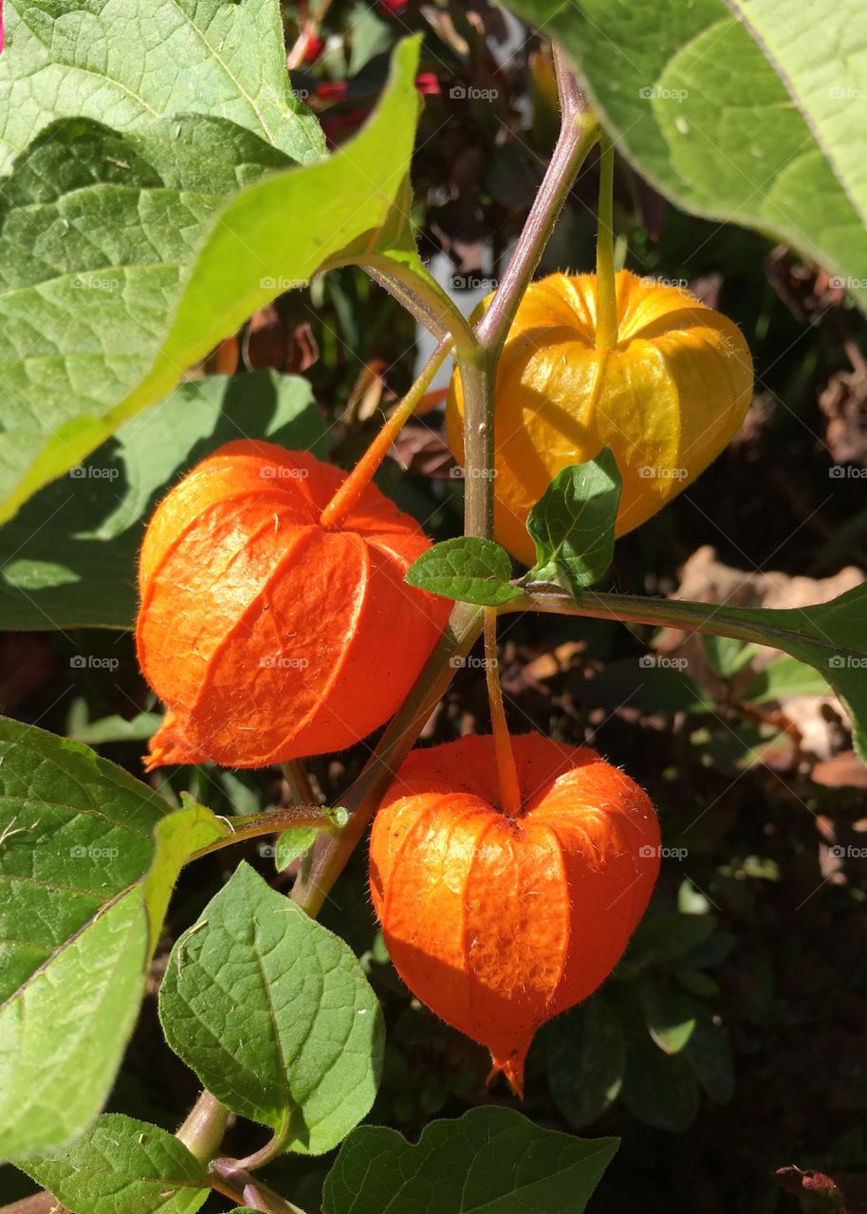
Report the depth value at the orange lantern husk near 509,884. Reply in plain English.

Around 0.278 m.

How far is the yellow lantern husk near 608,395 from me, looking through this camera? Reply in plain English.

0.294 m from the camera.

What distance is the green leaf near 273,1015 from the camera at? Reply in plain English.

Roughly 0.289 m.

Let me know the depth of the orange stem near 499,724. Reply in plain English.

0.292 m from the camera.

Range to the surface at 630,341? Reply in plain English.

The depth is 0.303 m.

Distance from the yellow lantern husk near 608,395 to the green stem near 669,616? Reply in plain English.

That's roughly 0.035 m.

